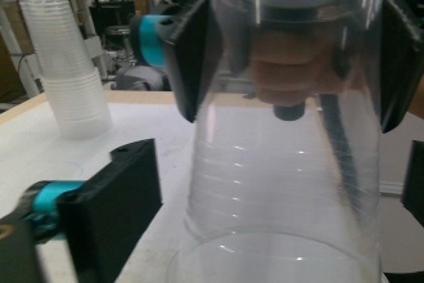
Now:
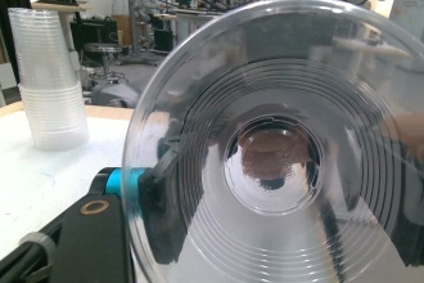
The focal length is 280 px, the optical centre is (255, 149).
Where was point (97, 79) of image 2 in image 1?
[120, 62]
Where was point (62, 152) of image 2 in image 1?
[87, 140]
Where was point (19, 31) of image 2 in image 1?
[32, 21]
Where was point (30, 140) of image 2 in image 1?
[57, 130]
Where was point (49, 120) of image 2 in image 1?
[72, 109]
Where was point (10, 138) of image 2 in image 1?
[40, 128]
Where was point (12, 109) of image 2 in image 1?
[40, 100]
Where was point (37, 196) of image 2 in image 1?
hidden
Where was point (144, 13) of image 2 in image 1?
out of view
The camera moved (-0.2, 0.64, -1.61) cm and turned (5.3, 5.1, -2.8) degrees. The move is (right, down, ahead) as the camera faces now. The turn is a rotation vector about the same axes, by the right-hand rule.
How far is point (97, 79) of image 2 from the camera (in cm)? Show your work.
In image 1: (120, 62)
Lens distortion: small
With the camera's turn undone = (120, 62) rotated by (-5.3, -5.1, 2.8) degrees = (96, 79)
Disparity in x = 96 - 97 = -1 px, too small to triangulate
Depth by eye ≈ 242.5 cm
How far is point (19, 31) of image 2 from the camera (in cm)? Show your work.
In image 1: (32, 21)
Lens distortion: small
With the camera's turn undone = (32, 21) rotated by (-5.3, -5.1, 2.8) degrees = (5, 31)
Disparity in x = 5 - 19 = -14 px
Pixels from centre = 5 - 255 = -250 px
Depth = (focal length * move right - pixels from centre * move ahead) / disparity = (280 * (-0.2) - (-250) * (-1.61)) / (-14) = (-56 - 402.5) / (-14) = -458.5 / (-14) = 32.8 cm
